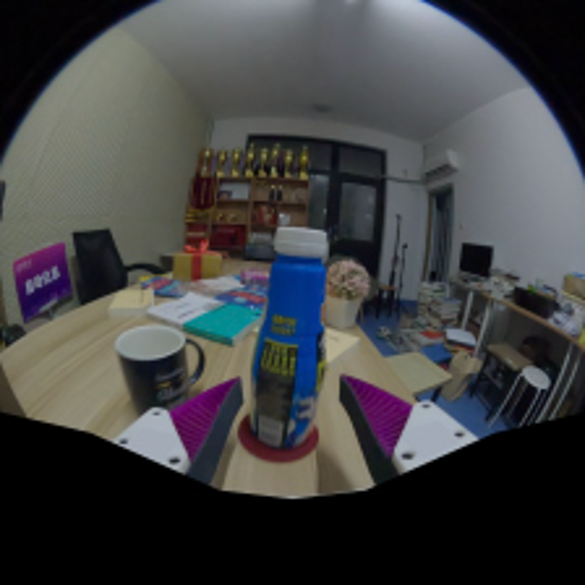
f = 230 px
- Suppose the monitor was accidentally set down in the black mug's spot. To return it, should it go left or right in this view?
(1) right
(2) left
- 1
- Does the part of the gift box at pixel (194, 257) fall inside the right half of the frame?
(1) no
(2) yes
- 1
- To close the gap between the black mug and the blue bottle at pixel (291, 335) by moving only the black mug, which way should the arm slide it in the image, right or left?
(1) right
(2) left
- 1
- Were the photo printed and hung upside down on a wall, which of the monitor or the black mug would be seen nearer the floor?
(1) the monitor
(2) the black mug
- 1
- Suppose the monitor and the black mug were aligned directly in front of the lens, one behind the other. Which would hide the other, the monitor or the black mug?
(1) the black mug
(2) the monitor
- 1
- To bring the monitor to the middle of the view, should the image content be dragged right or left?
(1) right
(2) left
- 2
